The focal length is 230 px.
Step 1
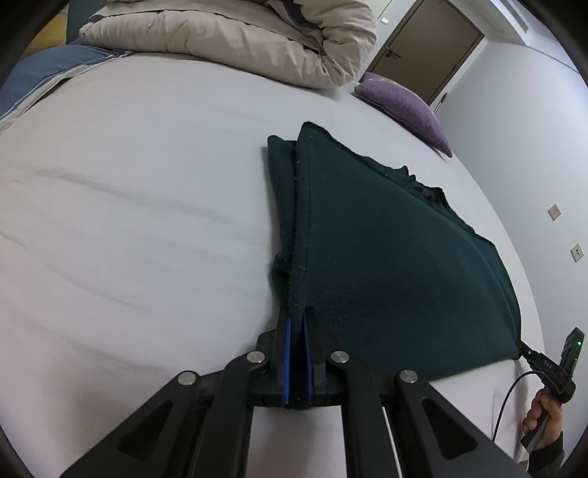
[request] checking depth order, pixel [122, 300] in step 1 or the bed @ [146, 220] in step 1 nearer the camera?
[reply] pixel [122, 300] in step 1
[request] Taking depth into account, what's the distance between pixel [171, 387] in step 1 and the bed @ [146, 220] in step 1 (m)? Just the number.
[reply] 0.105
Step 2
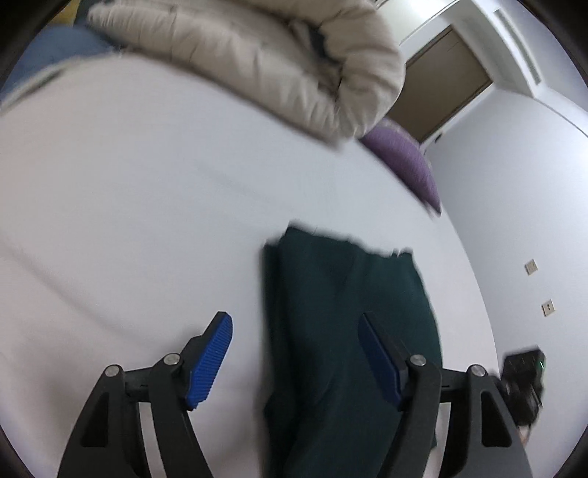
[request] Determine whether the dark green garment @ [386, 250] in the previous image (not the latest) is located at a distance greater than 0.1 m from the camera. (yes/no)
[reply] Yes.
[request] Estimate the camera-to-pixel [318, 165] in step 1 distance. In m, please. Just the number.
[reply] 0.188
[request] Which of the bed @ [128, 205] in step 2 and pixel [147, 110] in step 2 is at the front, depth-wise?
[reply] bed @ [128, 205] in step 2
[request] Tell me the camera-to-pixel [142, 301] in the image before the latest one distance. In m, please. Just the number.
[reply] 0.096
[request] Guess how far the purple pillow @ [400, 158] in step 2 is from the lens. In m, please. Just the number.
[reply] 0.624
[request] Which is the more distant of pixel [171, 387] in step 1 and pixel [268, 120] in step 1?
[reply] pixel [268, 120] in step 1
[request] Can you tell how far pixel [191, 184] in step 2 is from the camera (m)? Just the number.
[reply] 0.189
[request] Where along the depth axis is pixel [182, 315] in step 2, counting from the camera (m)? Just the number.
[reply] 0.131
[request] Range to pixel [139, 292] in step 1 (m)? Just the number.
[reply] 0.098
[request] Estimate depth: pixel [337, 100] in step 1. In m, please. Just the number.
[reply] 0.437
